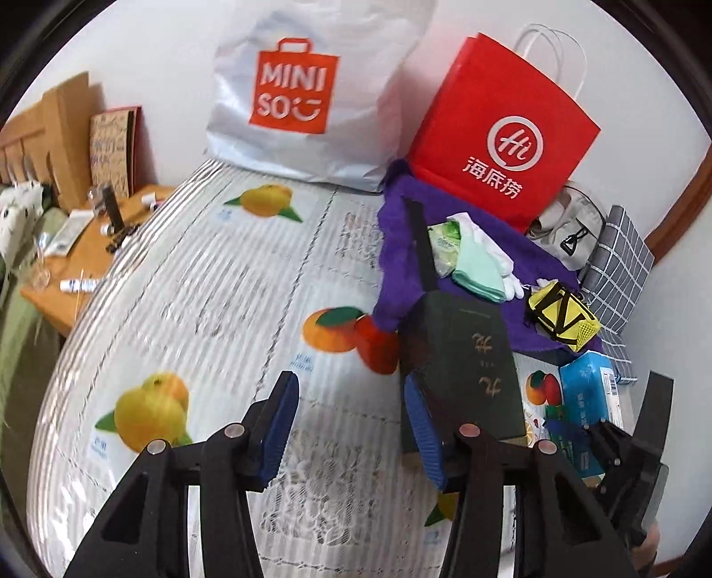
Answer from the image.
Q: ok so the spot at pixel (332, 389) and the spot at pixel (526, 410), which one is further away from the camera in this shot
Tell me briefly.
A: The spot at pixel (526, 410) lies farther out.
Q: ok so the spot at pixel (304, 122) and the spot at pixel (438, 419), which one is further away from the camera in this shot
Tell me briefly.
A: The spot at pixel (304, 122) lies farther out.
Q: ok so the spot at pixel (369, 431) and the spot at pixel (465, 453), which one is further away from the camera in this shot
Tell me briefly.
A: The spot at pixel (369, 431) lies farther out.
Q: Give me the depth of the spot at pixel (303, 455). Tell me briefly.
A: Roughly 0.162 metres.
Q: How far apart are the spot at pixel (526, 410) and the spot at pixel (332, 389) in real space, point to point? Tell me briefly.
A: Just about 0.210 metres.
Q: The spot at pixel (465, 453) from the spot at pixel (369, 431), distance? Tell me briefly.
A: approx 0.127 metres
